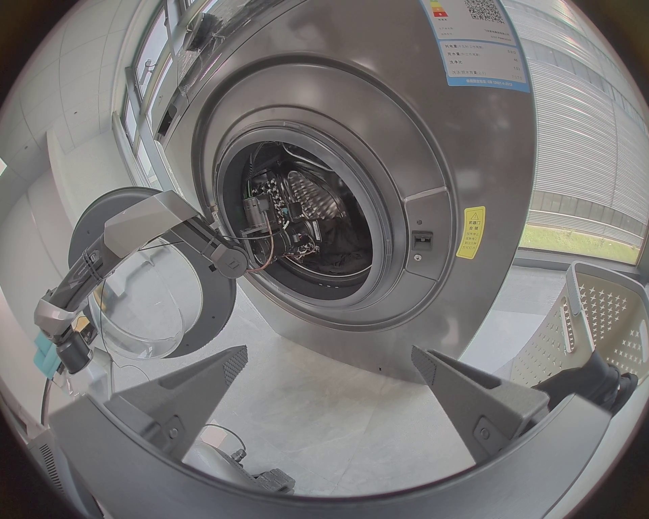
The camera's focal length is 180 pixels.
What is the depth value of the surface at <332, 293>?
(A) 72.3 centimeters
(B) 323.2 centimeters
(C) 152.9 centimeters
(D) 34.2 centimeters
(D) 34.2 centimeters

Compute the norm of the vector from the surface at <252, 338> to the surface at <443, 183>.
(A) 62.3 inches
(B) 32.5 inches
(B) 32.5 inches

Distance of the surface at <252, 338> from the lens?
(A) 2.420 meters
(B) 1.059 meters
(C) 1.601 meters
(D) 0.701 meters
(D) 0.701 meters

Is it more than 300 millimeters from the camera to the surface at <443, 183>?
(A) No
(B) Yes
(A) No

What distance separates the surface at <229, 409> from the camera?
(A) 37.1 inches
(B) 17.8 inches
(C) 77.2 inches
(B) 17.8 inches

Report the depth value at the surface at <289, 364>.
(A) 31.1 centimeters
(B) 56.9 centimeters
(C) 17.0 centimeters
(B) 56.9 centimeters

